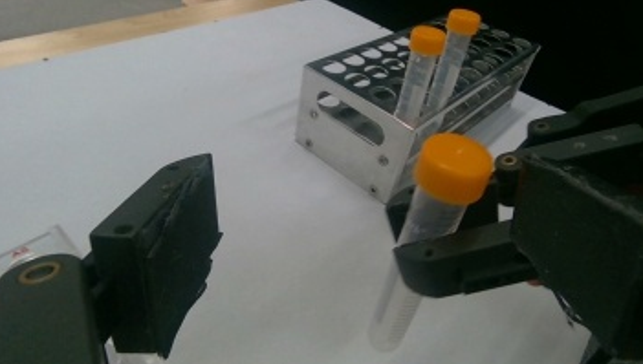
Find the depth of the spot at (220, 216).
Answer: Estimated at 279 mm.
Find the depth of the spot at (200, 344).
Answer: Estimated at 214 mm.
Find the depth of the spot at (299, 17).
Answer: Estimated at 552 mm.
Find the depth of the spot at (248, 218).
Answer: Estimated at 281 mm.
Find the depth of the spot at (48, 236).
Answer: Estimated at 166 mm.
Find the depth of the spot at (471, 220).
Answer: Estimated at 149 mm.
